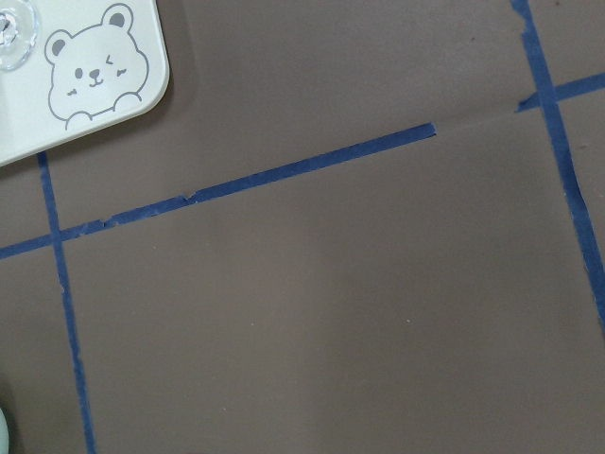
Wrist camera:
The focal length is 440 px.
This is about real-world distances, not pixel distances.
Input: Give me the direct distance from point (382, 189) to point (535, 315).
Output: Best guess: 12.8 cm.
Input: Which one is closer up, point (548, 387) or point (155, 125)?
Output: point (548, 387)
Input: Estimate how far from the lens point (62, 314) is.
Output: 37.6 cm, roughly.
